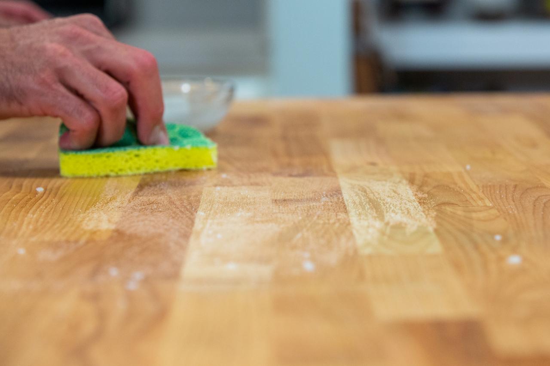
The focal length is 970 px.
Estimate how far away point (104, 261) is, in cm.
54.0
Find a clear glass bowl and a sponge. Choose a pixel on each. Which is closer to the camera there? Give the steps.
Clear glass bowl: pixel (196, 101), depth ≈ 81.7 cm
Sponge: pixel (141, 155), depth ≈ 69.3 cm
Depths: 69.3 < 81.7
Closer to the camera: sponge
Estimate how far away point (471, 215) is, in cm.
59.9
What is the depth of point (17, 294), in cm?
51.0
